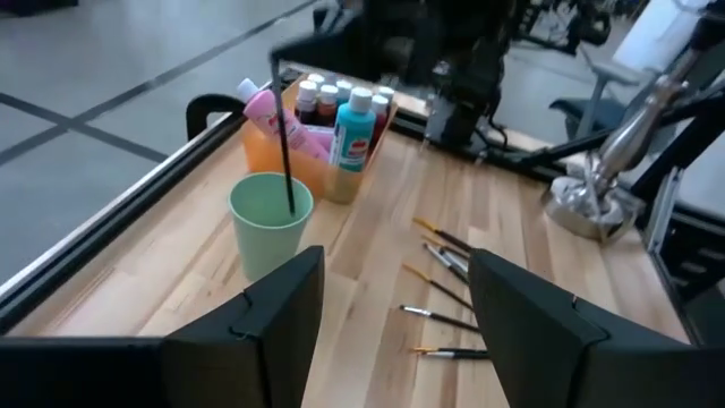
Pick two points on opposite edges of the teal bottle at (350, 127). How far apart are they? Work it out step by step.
Physical size ≈ 4.6 cm
Opposite edges: (336, 125), (371, 132)
Size in pixels = sqrt((371 - 336)^2 + (132 - 125)^2) = 36 px
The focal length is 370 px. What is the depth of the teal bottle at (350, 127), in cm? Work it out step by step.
Distance = focal length * physical size / size in pixels = 370 * 4.6 / 36 = 47.3 cm
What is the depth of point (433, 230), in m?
0.544
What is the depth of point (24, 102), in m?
1.854
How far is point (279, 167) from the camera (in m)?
0.530
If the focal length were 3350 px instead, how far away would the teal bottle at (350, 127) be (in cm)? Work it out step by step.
Distance = focal length * physical size / size in pixels = 3350 * 4.6 / 36 = 428.1 cm
